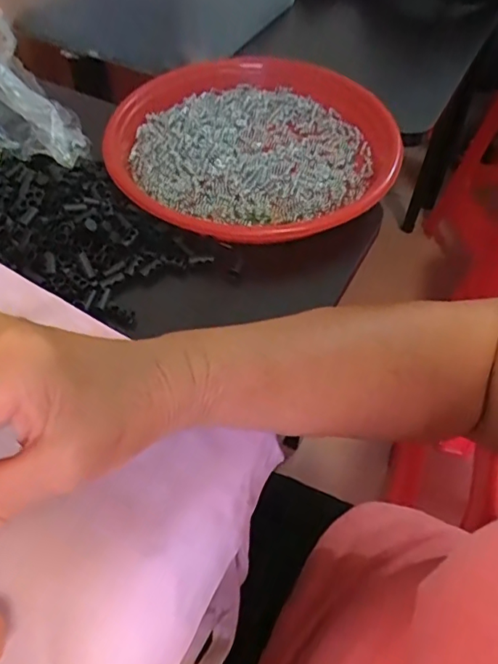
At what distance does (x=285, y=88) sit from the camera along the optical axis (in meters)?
0.492

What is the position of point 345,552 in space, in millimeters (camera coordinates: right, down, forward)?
(76, 173, 418)

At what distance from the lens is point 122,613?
25.0cm

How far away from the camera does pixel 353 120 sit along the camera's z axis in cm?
48.7

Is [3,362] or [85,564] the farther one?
[85,564]

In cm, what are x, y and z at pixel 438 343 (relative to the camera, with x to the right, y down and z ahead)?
(10.9, 0.7, 30.6)

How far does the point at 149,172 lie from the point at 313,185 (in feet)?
0.432

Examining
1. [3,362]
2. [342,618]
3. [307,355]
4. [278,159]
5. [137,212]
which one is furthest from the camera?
[278,159]

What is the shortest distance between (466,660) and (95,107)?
518 millimetres

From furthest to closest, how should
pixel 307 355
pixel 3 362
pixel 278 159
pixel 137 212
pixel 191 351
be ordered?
pixel 278 159, pixel 137 212, pixel 307 355, pixel 191 351, pixel 3 362

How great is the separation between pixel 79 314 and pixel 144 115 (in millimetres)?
226

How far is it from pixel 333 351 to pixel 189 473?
0.327 ft

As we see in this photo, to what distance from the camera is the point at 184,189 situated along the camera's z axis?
0.420 m

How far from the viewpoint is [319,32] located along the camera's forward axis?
75.3cm

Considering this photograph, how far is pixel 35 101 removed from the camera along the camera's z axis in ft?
1.352

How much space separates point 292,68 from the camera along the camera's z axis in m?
0.502

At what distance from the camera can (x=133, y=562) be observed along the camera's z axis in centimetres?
25.9

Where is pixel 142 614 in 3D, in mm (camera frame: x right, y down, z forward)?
(-51, 134, 253)

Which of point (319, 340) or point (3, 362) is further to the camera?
point (319, 340)

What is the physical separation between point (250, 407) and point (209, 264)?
14.4 centimetres

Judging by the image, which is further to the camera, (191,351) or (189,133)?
(189,133)

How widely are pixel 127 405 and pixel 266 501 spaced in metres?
0.351

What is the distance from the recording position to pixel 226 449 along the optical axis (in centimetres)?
29.4
